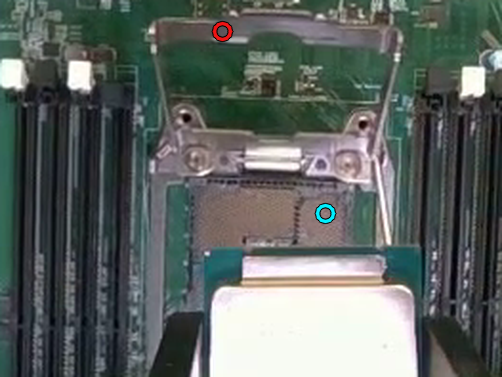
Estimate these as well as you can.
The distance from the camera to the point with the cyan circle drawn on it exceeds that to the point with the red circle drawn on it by 56 millimeters.
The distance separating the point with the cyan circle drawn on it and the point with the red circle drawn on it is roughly 78 millimeters.
